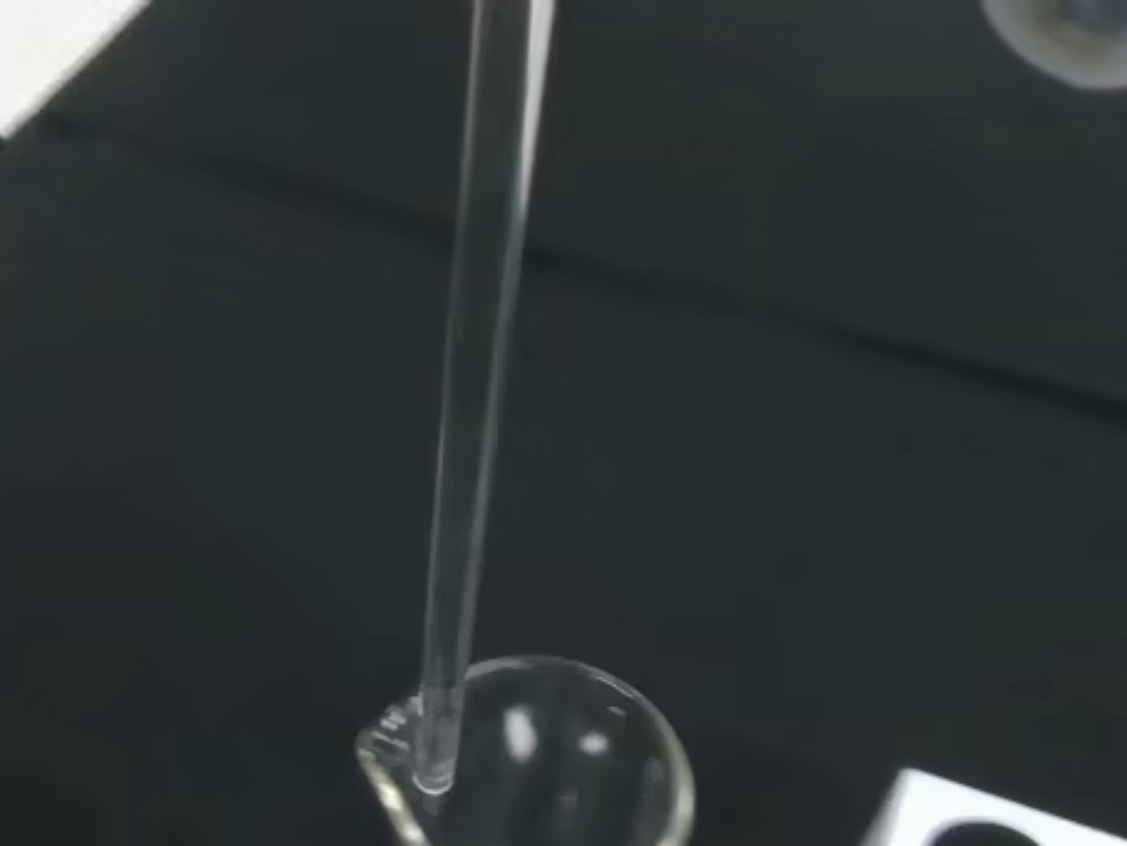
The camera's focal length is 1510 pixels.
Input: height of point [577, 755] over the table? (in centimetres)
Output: ~7.2 centimeters
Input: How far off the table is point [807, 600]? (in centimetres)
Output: ~0.0 centimeters
